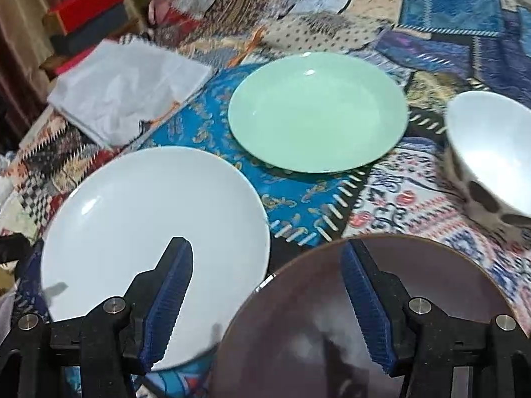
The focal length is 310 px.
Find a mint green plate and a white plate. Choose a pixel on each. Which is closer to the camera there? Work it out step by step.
Mint green plate: pixel (311, 112), depth ≈ 31.1 cm
White plate: pixel (110, 232), depth ≈ 23.8 cm
Comparison: 23.8 < 31.1
Closer to the camera: white plate
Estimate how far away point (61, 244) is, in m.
0.220
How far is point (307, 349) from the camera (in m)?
0.155
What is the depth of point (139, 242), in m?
0.233
